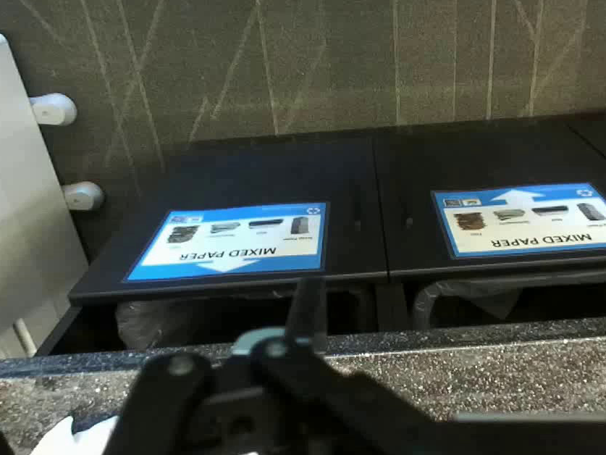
whats closer to the camera the spot at (297,20) or the spot at (82,188) -> spot at (297,20)
How far back from the lens is the spot at (1,217)? Answer in feet. Digits only. -> 4.0
How distant is the spot at (1,217) from the spot at (602,393)? Answer in feet. Digits only. -> 3.9
How distant is the spot at (224,5) from the spot at (487,287)? Answer in feet. Digits only. -> 2.9
How far from the camera would you say the spot at (602,393) is? Answer in feet. Digits only. -> 1.9
